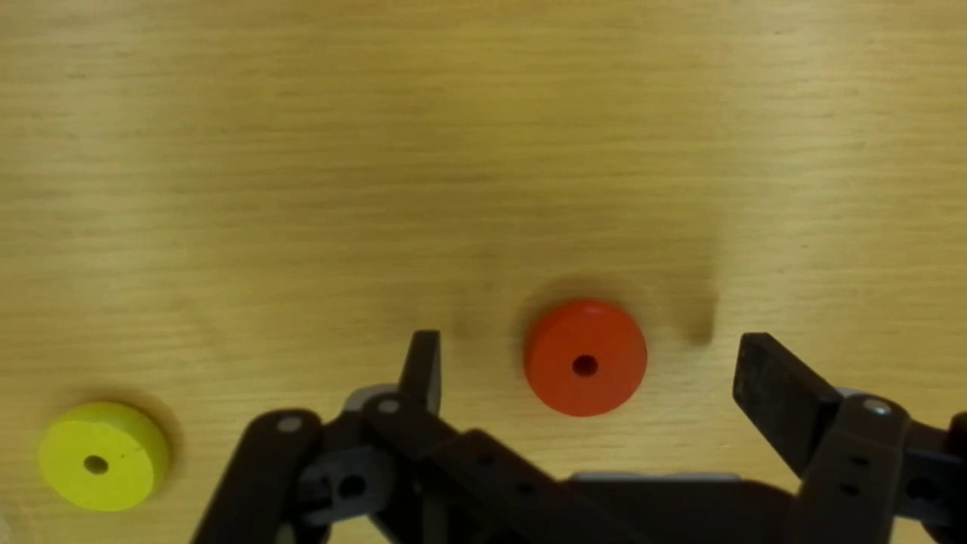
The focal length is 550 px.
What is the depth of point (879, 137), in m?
0.15
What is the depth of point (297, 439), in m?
0.10
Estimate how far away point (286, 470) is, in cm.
9.4
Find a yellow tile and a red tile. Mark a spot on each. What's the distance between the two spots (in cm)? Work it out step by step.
Yellow tile: at (103, 457), depth ≈ 17.5 cm
Red tile: at (586, 344), depth ≈ 16.5 cm
Gap in the image plane ≈ 15.5 cm
Depth gap = 17.5 − 16.5 = 1.0 cm
Straight-line distance = √(gap in the image plane² + depth gap²) = √(15.5² + 1.0²) = 15.5 cm
